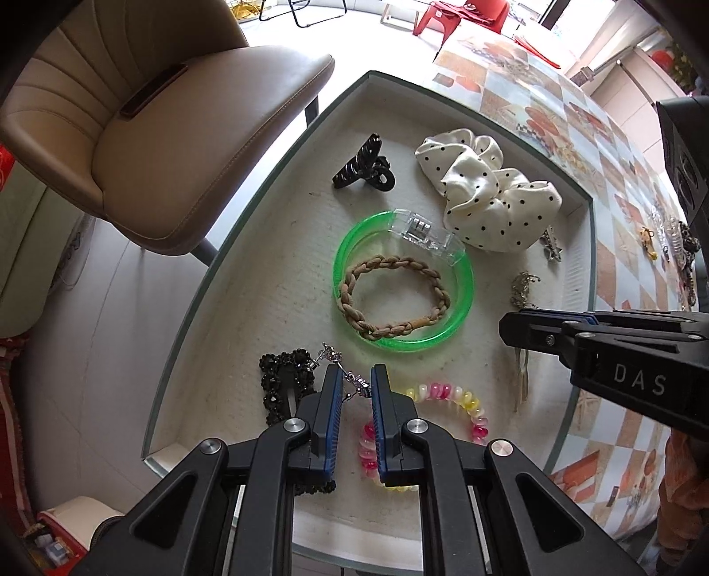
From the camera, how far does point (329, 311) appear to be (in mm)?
143

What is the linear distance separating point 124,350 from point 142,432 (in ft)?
0.861

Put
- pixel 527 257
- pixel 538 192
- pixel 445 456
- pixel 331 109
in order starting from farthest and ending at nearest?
pixel 527 257 > pixel 331 109 > pixel 538 192 > pixel 445 456

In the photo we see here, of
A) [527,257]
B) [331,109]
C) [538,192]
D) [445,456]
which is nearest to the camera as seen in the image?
[445,456]

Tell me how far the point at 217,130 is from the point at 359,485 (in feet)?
1.423

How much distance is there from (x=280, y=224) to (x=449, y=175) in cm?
10.1

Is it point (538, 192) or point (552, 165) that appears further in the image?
point (552, 165)

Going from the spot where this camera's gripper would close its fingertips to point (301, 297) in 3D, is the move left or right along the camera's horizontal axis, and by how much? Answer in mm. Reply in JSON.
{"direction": "left", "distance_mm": 29}

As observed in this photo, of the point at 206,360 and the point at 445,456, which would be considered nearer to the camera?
the point at 445,456

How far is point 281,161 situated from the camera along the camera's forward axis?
12.5cm

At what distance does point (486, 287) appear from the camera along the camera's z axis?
0.154 meters

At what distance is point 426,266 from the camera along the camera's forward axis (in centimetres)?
14.5

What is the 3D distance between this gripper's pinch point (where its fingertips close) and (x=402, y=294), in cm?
4.9

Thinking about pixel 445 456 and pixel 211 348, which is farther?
pixel 211 348

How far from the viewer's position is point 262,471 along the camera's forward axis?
0.057 m

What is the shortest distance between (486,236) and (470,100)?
178 millimetres

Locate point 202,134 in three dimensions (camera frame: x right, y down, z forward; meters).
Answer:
(-0.222, -0.241, 0.291)

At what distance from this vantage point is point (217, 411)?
0.420ft

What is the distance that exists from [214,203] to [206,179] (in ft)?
0.115

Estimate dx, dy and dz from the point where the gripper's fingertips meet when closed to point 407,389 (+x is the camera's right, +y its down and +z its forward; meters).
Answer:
(0.026, 0.010, 0.003)

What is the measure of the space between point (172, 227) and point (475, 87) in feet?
1.266

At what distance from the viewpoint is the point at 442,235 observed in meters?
0.141

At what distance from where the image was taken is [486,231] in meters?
0.138

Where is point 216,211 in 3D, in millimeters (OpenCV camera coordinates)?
(-185, -119, 309)

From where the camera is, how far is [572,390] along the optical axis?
0.391ft

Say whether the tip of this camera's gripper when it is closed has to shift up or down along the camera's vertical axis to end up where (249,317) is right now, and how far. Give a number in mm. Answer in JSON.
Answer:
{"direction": "up", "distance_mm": 27}

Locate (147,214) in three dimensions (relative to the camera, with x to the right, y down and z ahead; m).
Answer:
(-0.273, -0.114, 0.264)
